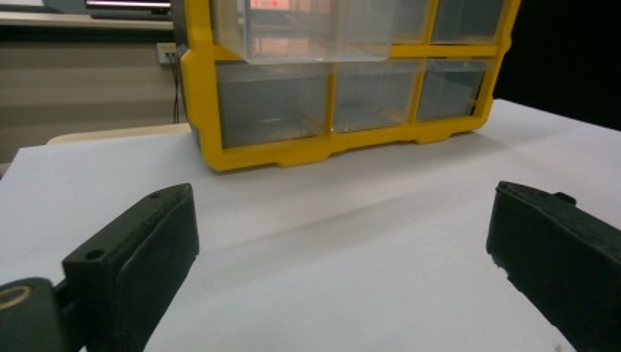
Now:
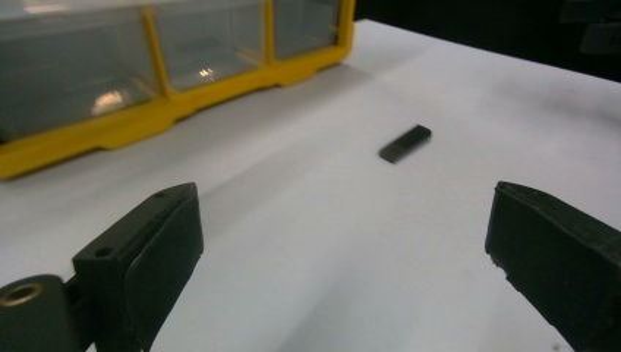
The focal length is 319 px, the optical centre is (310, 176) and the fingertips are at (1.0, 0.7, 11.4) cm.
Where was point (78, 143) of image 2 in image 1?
[263, 157]
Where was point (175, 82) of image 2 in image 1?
[336, 126]
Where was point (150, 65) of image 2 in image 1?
[323, 110]
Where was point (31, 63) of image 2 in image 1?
[239, 102]
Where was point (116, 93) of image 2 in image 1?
[290, 128]
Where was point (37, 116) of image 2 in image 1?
[242, 135]
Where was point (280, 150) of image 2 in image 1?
[414, 191]
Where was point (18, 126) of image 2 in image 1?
[233, 140]
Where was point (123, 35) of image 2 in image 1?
[312, 86]
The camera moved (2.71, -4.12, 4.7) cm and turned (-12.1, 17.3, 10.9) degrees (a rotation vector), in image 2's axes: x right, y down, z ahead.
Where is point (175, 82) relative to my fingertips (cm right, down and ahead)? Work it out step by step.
In image 1: (336, 126)
Lens distortion: small
Without the rotation = (336, 126) rotated by (12.1, -17.3, -10.9) degrees = (219, 56)
Shift in x = 219 - 175 = 44 px
Pixels from centre = 219 - 310 = -91 px
Depth = (focal length * move right - pixels from centre * move ahead) / shift = (319 * 2.71 - (-91) * 4.7) / 44 = (864.49 - (-427.7)) / 44 = 1292.19 / 44 = 29.4 cm
Right of the camera ~ -12.6 cm
Down from the camera ~ -8.6 cm
From the fingertips = (right, down, depth) - fingertips = (-12.6, -8.6, 29.4) - (1.0, 0.7, 11.4) = (-13.6, -9.3, 18.0) cm
Would closing now pinch that exact spot? no
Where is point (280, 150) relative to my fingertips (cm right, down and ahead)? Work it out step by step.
In image 1: (414, 191)
Lens distortion: small
Without the rotation = (414, 191) rotated by (12.1, -17.3, -10.9) degrees = (310, 114)
Shift in y = 114 - 150 = -36 px
Pixels from centre = 114 - 176 = -62 px
Depth = (focal length * move down - pixels from centre * move ahead) / shift = (319 * (-4.12) - (-62) * 4.7) / (-36) = (-1314.28 - (-291.4)) / (-36) = -1022.88 / (-36) = 28.4 cm
Right of the camera = (x - centre x) * depth / focal length = (280 - 310) * 28.4 / 319 = -2.7 cm
Down from the camera = (y - centre y) * depth / focal length = (150 - 176) * 28.4 / 319 = -2.3 cm
From the fingertips = (right, down, depth) - fingertips = (-2.7, -2.3, 28.4) - (1.0, 0.7, 11.4) = (-3.7, -3.0, 17.0) cm
Would closing now pinch that exact spot? no
